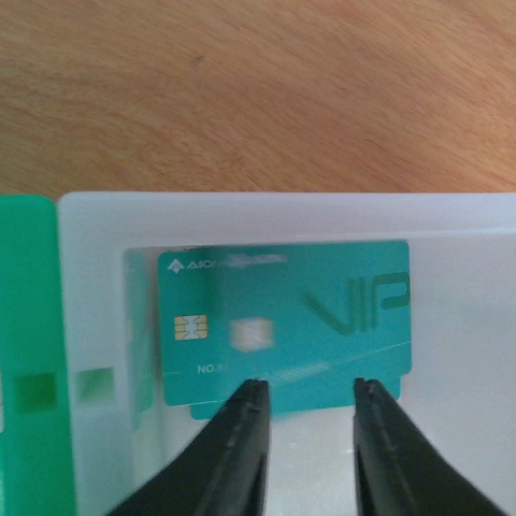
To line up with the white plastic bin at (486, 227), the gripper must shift right.
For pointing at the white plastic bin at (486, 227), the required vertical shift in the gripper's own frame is up.
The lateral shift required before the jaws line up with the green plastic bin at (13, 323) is 53 mm left.
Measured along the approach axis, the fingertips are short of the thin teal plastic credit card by 58 mm.
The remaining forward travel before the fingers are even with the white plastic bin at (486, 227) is 24 mm.
